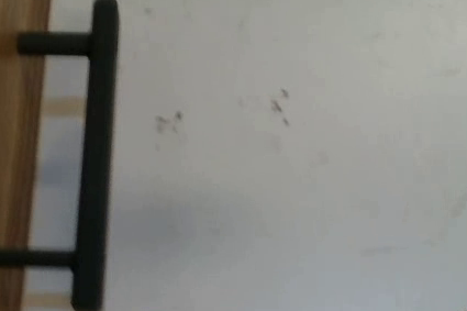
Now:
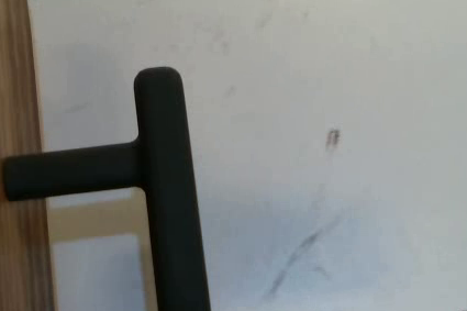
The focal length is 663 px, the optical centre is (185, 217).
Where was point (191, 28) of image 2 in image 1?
out of view
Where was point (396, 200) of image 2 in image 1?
out of view
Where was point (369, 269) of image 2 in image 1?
out of view
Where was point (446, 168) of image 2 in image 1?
out of view
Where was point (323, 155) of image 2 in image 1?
out of view
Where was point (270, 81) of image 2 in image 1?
out of view
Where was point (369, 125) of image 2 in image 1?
out of view
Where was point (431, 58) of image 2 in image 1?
out of view
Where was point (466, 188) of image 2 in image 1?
out of view
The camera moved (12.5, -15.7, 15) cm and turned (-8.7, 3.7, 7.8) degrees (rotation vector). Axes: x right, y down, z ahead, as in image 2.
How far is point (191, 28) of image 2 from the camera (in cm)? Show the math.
In image 1: out of view, so can't triangulate
Depth by eye: about 27.7 cm
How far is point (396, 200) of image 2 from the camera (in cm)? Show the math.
In image 1: out of view, so can't triangulate
Depth by eye: about 25.8 cm
